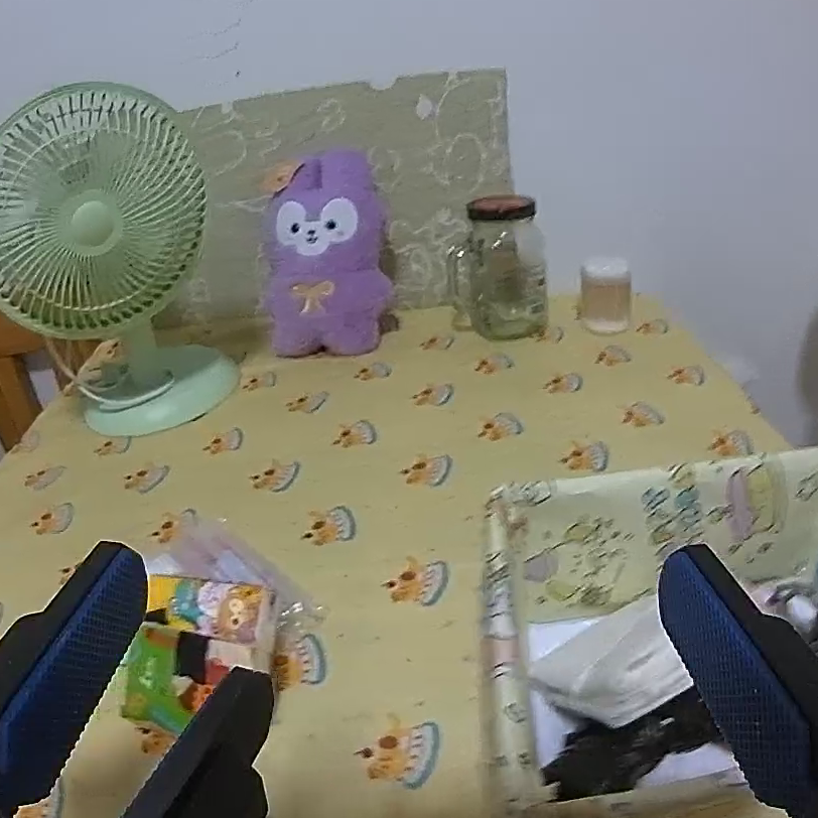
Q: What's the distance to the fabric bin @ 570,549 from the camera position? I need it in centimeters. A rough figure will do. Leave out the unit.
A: 27
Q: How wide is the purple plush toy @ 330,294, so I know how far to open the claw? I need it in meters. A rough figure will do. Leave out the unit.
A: 0.12
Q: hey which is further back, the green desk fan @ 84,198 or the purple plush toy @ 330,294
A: purple plush toy
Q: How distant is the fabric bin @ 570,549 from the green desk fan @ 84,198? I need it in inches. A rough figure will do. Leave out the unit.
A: 16
